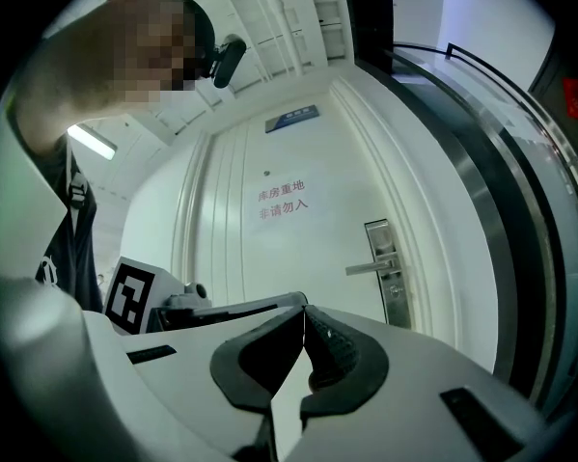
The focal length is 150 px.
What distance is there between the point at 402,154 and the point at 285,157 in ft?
1.383

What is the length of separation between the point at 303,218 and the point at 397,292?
13.34 inches

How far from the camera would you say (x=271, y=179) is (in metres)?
0.541

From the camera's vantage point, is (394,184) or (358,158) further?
(358,158)

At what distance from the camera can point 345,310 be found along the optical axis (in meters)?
0.338

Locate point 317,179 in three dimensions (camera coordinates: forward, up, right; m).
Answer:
(0.476, 0.175, 0.097)

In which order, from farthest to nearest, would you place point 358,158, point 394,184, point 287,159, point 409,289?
point 287,159, point 358,158, point 394,184, point 409,289

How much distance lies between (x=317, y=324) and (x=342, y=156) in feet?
1.763

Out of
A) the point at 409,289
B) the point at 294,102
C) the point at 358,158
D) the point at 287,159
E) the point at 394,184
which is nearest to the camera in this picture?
the point at 409,289

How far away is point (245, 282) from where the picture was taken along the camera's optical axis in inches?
17.94

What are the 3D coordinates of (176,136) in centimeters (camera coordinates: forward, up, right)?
(117.5, 99.1, -119.3)

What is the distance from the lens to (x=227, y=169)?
660mm

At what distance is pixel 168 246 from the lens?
0.606 meters

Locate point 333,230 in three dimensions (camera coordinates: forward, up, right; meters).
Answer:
(0.411, 0.003, 0.129)

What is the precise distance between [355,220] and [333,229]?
7.0 centimetres

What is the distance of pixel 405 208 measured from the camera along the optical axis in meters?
0.319

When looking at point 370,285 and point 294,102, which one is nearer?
point 370,285

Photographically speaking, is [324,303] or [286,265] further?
[286,265]

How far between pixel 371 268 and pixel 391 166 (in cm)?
31.3

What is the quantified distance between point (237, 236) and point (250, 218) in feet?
0.265

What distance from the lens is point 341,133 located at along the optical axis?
0.505m

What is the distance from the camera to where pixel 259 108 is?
2.388 feet

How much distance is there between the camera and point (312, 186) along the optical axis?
47.5 centimetres
